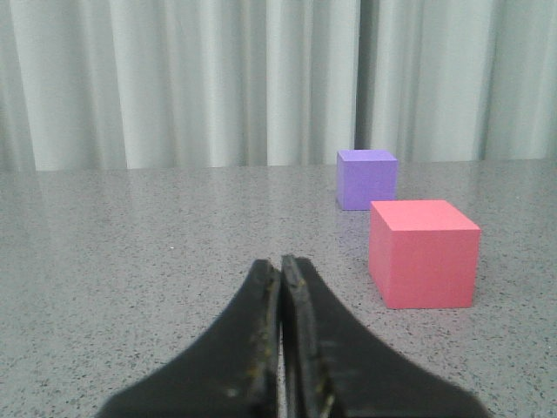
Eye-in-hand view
**With scissors working down from the picture's top, which of the purple cube seen at (366, 171) or the pink-red cube seen at (424, 244) do they reach first?**
the purple cube

**Is the sign of range_to(the purple cube seen at (366, 171)) minus range_to(the pink-red cube seen at (424, 244)) positive or negative?**
positive

**Swinging the camera to the left, is the purple cube seen at (366, 171) lost from view later or earlier than the middle of the current shot?**
earlier

**If the arm drove the camera straight at either of the purple cube seen at (366, 171) or the pink-red cube seen at (424, 244) at the same speed, which would leave more time to stop before impact?**
the purple cube

